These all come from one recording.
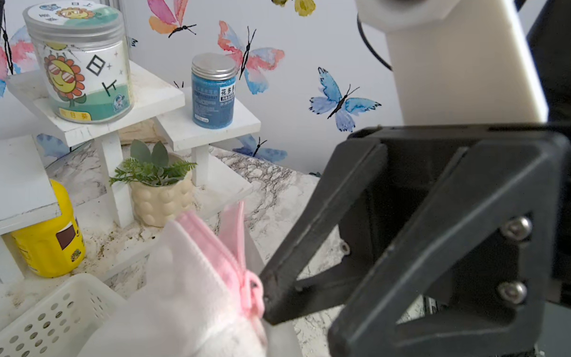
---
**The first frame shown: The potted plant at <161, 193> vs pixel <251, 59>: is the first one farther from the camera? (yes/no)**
No

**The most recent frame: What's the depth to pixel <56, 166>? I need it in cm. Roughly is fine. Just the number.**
59

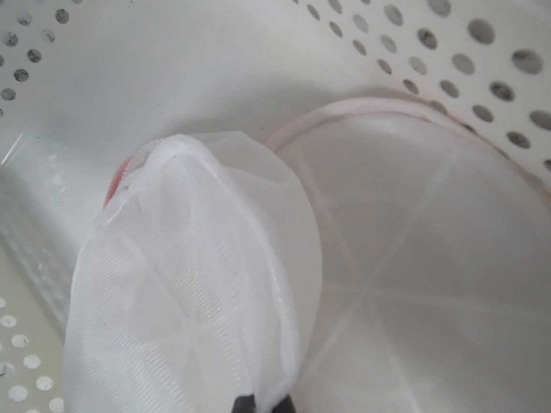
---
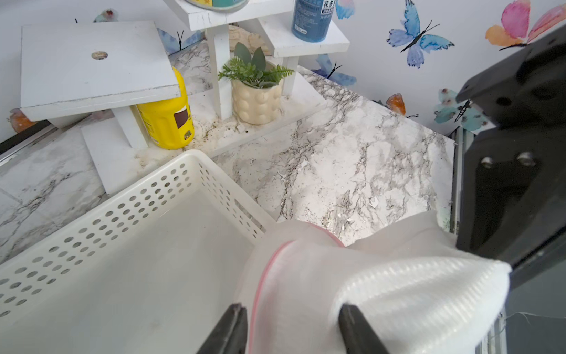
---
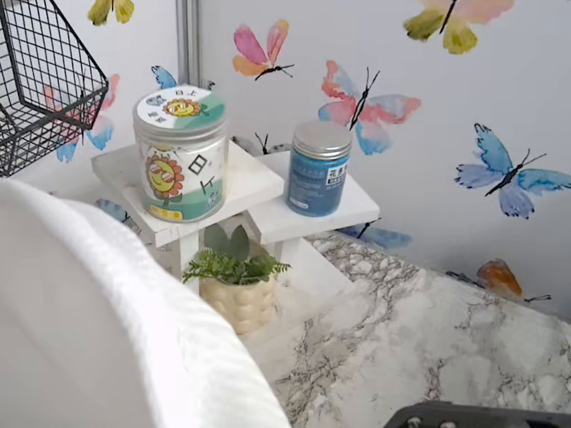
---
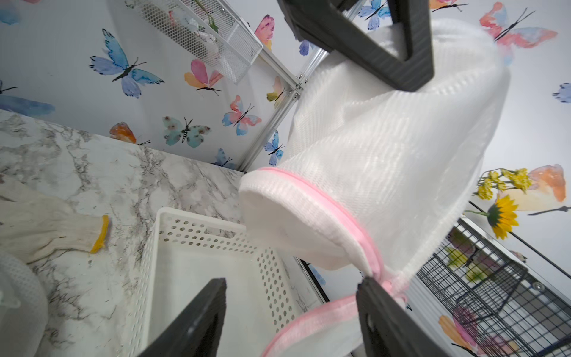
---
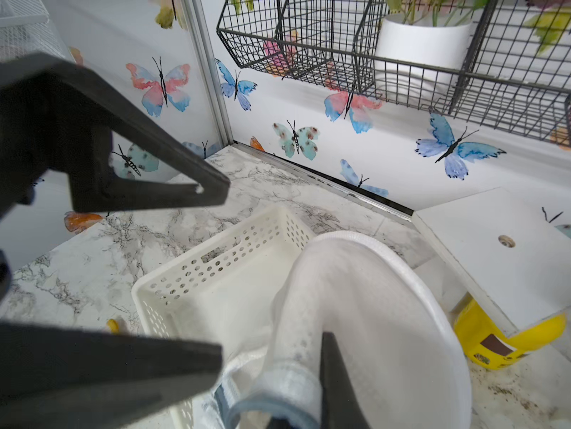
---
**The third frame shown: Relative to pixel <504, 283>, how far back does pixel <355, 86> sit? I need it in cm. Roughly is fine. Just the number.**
59

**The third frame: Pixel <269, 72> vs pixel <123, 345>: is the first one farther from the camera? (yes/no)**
Yes

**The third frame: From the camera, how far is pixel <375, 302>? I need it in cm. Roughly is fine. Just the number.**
9

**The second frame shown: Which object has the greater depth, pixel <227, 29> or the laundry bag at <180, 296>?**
pixel <227, 29>

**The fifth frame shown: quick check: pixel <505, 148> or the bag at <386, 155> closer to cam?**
bag at <386, 155>

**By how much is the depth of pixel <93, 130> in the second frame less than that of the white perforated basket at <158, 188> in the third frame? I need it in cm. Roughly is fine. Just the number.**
12

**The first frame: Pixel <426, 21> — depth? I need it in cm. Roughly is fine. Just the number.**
10

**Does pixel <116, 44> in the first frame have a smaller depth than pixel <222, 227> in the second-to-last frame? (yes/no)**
Yes

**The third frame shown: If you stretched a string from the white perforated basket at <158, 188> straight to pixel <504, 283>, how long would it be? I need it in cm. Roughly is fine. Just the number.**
36

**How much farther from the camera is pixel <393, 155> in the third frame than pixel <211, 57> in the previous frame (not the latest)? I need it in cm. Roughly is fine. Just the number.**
12

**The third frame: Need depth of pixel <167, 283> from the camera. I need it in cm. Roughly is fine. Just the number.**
31

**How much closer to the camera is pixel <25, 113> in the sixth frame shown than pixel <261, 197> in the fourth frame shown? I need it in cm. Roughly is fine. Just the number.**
39

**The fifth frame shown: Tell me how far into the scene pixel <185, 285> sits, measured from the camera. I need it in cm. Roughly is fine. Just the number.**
34

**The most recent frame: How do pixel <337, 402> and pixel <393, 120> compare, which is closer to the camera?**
pixel <337, 402>

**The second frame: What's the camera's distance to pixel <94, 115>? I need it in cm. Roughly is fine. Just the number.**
21

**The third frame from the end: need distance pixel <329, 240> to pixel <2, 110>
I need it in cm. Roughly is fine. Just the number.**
52

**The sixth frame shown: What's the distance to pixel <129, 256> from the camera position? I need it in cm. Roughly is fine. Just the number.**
49

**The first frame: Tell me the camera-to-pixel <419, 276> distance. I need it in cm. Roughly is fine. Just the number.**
9

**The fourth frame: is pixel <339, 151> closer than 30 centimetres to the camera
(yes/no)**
No

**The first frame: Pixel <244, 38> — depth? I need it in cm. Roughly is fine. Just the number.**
67

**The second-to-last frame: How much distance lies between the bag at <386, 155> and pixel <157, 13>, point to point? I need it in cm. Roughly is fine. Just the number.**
42

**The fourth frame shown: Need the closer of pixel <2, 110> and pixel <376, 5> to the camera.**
pixel <2, 110>

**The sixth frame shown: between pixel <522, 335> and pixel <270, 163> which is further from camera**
pixel <270, 163>

